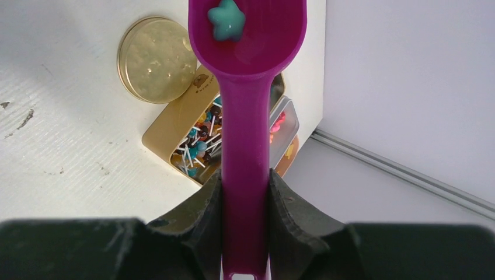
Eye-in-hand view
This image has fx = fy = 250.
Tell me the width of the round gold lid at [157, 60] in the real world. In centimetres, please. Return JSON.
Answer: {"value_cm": 8.1}
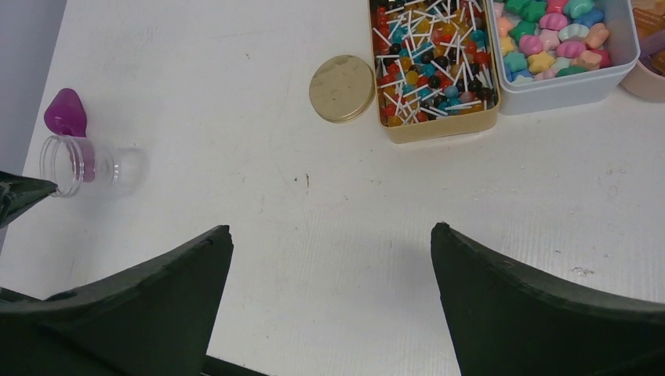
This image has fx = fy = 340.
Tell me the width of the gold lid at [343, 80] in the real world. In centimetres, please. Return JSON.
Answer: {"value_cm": 8.1}
